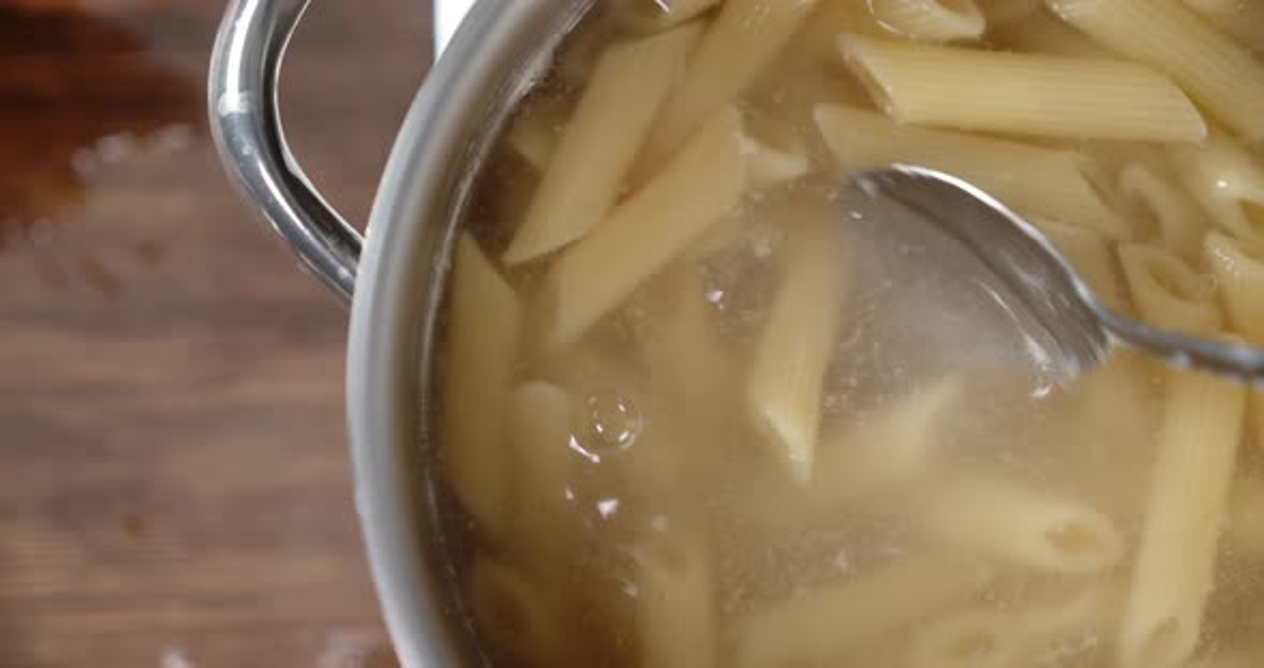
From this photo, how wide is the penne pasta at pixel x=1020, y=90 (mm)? 11 mm
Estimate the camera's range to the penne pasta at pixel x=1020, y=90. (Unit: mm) 288 mm
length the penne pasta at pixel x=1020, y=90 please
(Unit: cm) 5 cm
